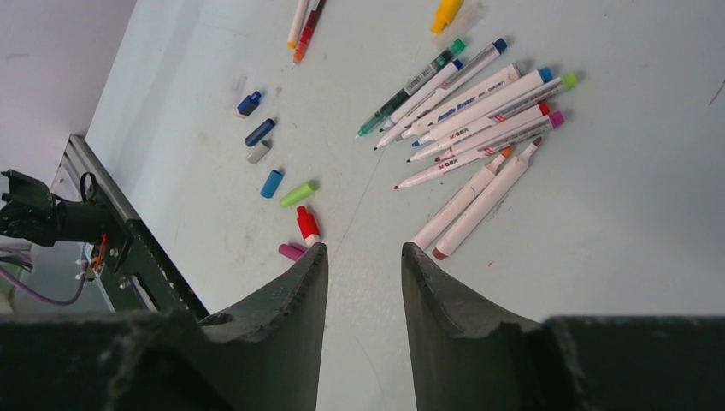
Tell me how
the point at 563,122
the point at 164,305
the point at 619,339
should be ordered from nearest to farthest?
1. the point at 619,339
2. the point at 563,122
3. the point at 164,305

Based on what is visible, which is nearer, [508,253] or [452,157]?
[508,253]

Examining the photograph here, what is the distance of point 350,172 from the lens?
1.132ft

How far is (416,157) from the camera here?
0.986 ft

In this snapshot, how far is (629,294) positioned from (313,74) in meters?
0.336

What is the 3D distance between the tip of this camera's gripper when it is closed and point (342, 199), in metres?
0.199

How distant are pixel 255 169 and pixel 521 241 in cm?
29.7

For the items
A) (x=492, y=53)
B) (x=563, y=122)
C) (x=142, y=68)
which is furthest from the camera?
(x=142, y=68)

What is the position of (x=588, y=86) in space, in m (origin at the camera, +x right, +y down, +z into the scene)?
(0.149, -0.079, 0.243)

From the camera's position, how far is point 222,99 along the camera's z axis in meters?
0.480

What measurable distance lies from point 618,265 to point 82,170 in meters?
0.872

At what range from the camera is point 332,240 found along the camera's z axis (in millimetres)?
346

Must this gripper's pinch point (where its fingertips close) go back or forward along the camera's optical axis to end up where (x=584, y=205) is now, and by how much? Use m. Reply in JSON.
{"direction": "forward", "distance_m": 0.085}

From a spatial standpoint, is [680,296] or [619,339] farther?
[680,296]

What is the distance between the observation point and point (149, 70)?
61.6 cm

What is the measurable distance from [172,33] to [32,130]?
41.0 cm

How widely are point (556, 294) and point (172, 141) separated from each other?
1.738ft

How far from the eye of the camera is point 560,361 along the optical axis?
3.2cm

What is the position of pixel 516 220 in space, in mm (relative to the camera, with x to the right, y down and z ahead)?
(106, 10, 257)

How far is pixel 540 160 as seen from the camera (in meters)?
0.253

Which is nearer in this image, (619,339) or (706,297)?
(619,339)

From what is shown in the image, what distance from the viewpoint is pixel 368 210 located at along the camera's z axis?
0.327 m

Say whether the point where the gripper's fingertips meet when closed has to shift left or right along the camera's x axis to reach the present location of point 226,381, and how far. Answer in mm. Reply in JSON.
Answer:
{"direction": "left", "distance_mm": 19}

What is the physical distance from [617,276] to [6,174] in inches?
28.04

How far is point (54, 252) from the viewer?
738 millimetres

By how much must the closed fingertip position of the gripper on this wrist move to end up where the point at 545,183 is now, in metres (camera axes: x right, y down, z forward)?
(0.123, -0.033, 0.101)

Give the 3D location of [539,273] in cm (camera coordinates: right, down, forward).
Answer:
(11.6, 4.5, 24.4)
